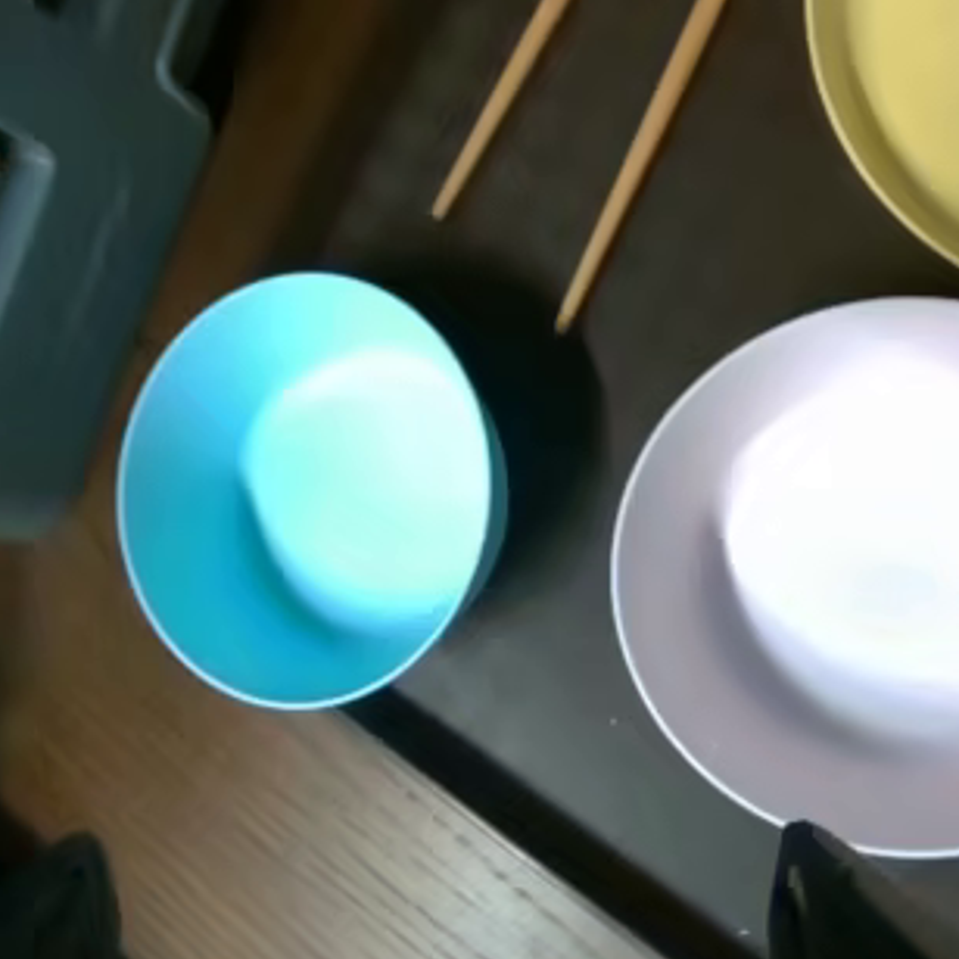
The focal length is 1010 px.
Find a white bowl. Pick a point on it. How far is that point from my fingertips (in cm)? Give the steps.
Where the fingertips would meet: at (421, 917), depth: about 9.5 cm
White bowl: at (920, 555), depth: about 25.1 cm
Forward = object depth - fingertip depth = 25.1 - 9.5 = 15.6 cm
Right of the fingertips: about 12.4 cm
Down from the fingertips: about -3.2 cm
Distance = sqrt(forward^2 + right^2 + down^2) = sqrt(15.6^2 + 12.4^2 + (-3.2)^2) = 20.2 cm
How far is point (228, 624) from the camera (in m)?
0.310
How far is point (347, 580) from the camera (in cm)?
32.0
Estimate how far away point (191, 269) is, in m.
0.354
